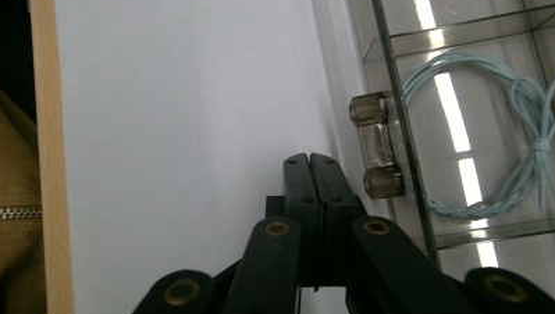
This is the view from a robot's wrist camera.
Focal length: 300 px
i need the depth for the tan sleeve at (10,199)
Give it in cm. 17.5 centimeters
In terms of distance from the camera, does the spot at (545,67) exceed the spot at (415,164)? yes
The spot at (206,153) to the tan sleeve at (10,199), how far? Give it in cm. 13.9 centimeters
